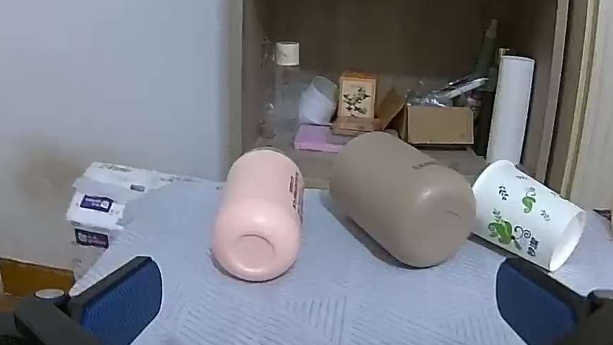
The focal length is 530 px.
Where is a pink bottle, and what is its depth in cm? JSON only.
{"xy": [255, 237], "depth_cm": 32.3}
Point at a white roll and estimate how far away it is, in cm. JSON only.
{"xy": [517, 72], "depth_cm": 78.0}
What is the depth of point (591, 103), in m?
0.666
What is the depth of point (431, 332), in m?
0.295
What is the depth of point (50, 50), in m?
1.116
